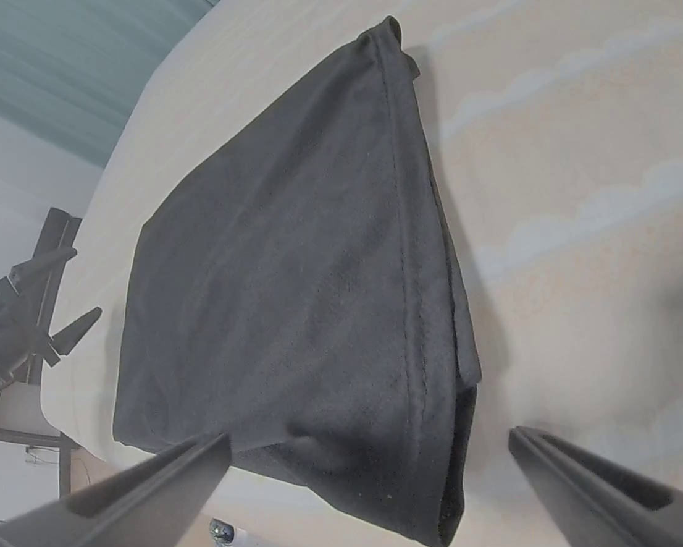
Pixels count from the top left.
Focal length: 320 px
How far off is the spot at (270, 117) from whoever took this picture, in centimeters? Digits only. 19.5
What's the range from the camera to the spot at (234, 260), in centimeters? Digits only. 18.4
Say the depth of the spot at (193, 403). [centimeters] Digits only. 17.2
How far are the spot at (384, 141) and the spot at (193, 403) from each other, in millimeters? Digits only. 177
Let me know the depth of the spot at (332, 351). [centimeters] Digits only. 12.6
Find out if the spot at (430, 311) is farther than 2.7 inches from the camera Yes
